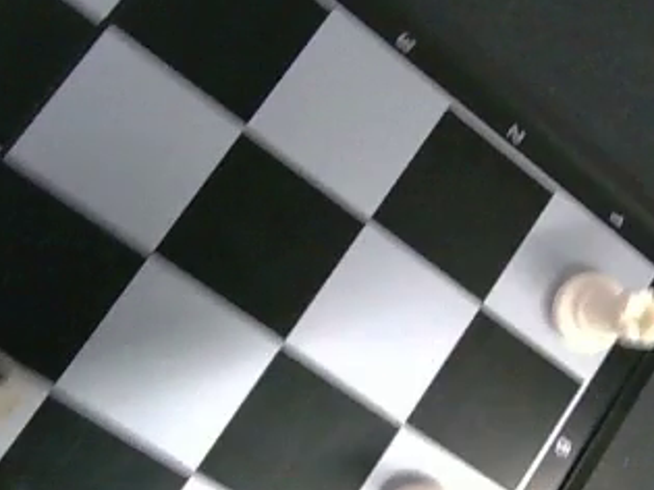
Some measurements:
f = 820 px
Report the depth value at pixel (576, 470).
18.0 centimetres.
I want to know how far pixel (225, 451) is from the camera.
16.6 centimetres.
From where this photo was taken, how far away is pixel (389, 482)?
17.2 centimetres.
